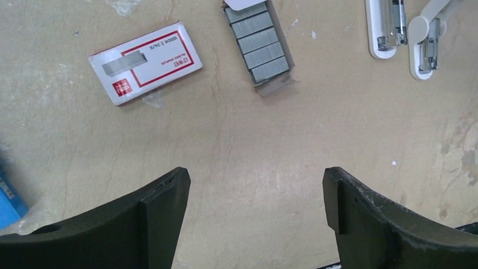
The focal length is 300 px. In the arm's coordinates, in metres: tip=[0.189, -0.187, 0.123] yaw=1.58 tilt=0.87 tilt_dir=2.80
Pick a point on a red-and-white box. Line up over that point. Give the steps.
Red-and-white box: pixel (150, 60)
Spot straight below the gripper: (215, 148)
Offset right in the image ~ -0.049 m
Offset up in the image ~ 0.066 m
Image right, in the arm's axes = (cos(yaw), sin(yaw)) = (cos(1.58), sin(1.58)) = (-0.009, 1.000)
Image up, in the arm's axes = (-sin(yaw), cos(yaw)) = (-1.000, -0.009)
Move = offset right * image right + offset up * image up = -0.049 * (-0.009, 1.000) + 0.066 * (-1.000, -0.009) = (-0.066, -0.050) m
New position = tip + move = (0.189, -0.187) + (-0.066, -0.050) = (0.123, -0.237) m
Length of the move = sqrt((-0.066)**2 + (-0.050)**2) = 0.083 m
Lined up before the move (within 0.02 m)? 0.083 >= 0.02, so no
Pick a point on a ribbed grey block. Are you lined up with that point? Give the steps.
Ribbed grey block: pixel (267, 54)
Spot straight below the gripper: (215, 148)
Offset right in the image ~ 0.043 m
Offset up in the image ~ 0.080 m
Image right, in the arm's axes = (cos(yaw), sin(yaw)) = (cos(1.58), sin(1.58)) = (-0.009, 1.000)
Image up, in the arm's axes = (-sin(yaw), cos(yaw)) = (-1.000, -0.009)
Move = offset right * image right + offset up * image up = 0.043 * (-0.009, 1.000) + 0.080 * (-1.000, -0.009) = (-0.080, 0.042) m
New position = tip + move = (0.189, -0.187) + (-0.080, 0.042) = (0.109, -0.145) m
Length of the move = sqrt((-0.080)**2 + 0.042**2) = 0.090 m
Lined up (within 0.02 m)? 0.090 >= 0.02, so no
